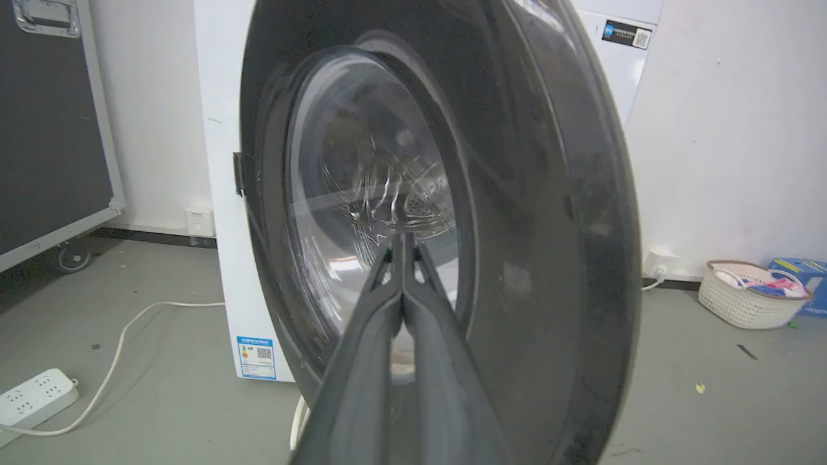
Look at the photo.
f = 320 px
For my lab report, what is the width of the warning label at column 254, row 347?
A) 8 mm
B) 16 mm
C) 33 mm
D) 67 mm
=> D) 67 mm
